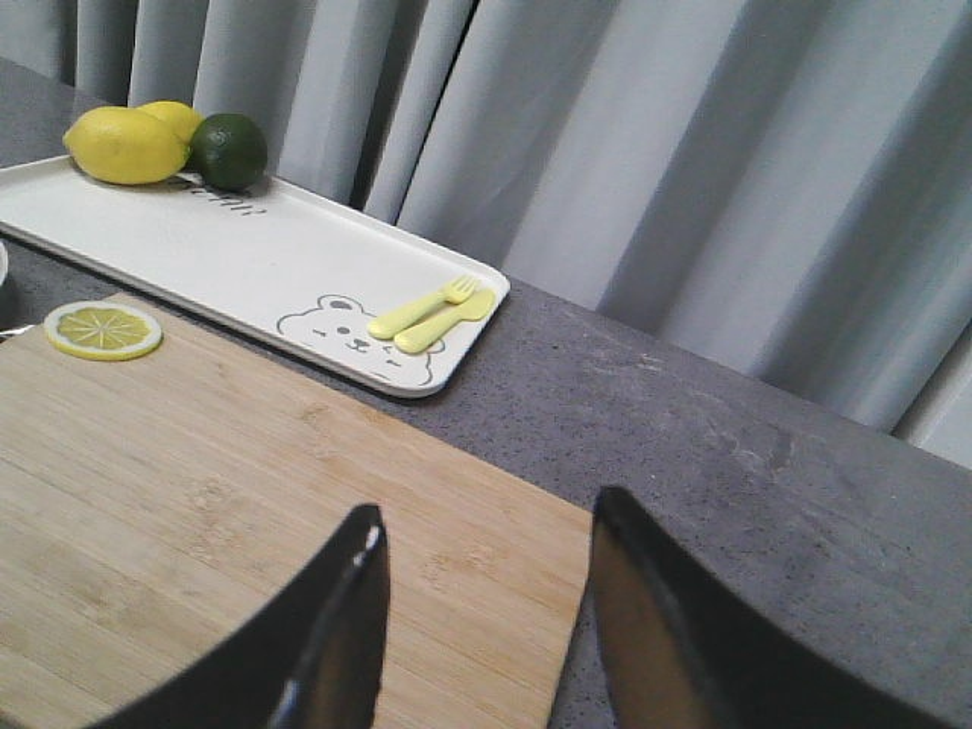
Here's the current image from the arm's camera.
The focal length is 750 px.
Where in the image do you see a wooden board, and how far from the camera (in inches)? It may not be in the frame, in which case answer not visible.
x=184, y=457, 14.2in
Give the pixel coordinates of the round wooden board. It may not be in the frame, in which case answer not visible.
not visible
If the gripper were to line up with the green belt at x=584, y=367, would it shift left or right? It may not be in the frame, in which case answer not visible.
not visible
